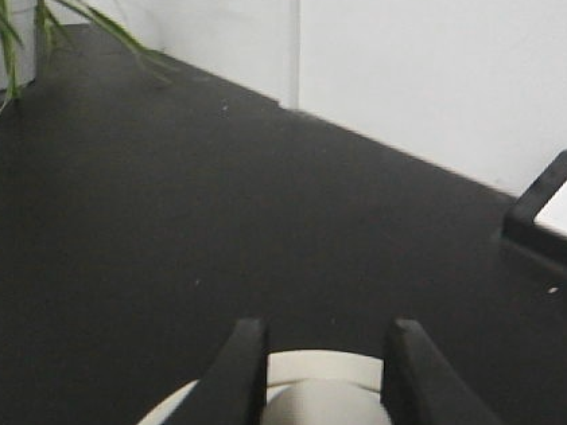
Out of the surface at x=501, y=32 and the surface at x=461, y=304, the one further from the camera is the surface at x=501, y=32.
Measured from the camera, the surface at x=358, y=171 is 71.5cm away.
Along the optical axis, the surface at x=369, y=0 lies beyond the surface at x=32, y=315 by 29.3cm.
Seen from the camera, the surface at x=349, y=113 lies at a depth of 84.5cm.
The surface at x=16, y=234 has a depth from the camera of 58.1cm.
